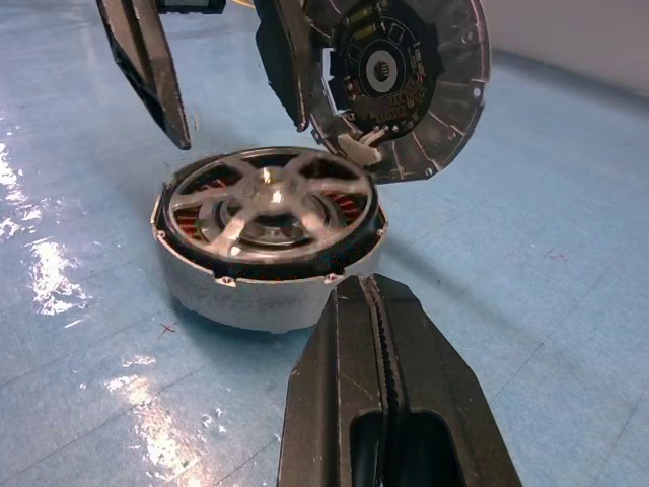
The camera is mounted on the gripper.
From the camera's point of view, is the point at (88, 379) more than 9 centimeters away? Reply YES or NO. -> YES
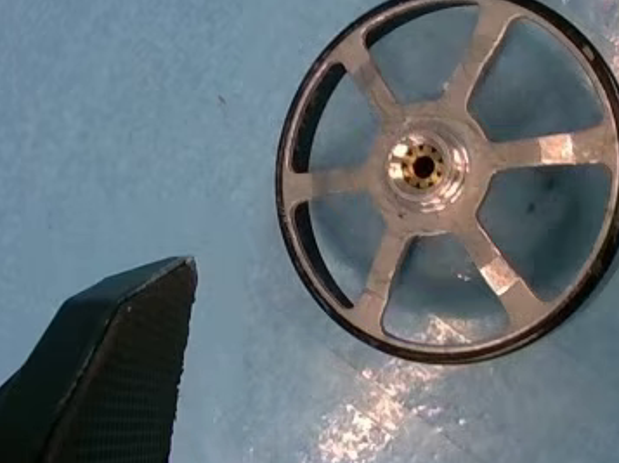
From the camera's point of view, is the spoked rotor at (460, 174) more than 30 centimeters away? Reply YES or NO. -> NO
